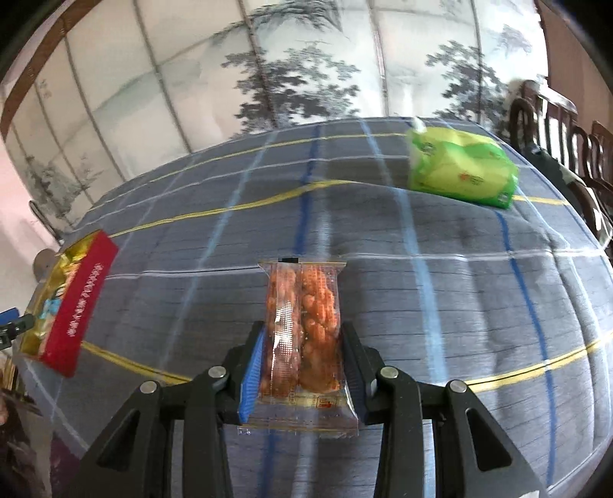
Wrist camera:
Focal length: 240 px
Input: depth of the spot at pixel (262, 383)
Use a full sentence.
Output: The spot at pixel (262, 383) has a depth from the camera of 9.6 centimetres.
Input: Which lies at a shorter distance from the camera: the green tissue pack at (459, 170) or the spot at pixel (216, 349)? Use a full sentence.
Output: Of the green tissue pack at (459, 170) and the spot at pixel (216, 349), the lower depth value goes to the spot at pixel (216, 349).
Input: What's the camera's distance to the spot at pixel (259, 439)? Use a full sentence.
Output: The camera sees the spot at pixel (259, 439) at a depth of 11.3 centimetres.
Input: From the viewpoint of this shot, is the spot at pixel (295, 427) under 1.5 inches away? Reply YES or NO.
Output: NO
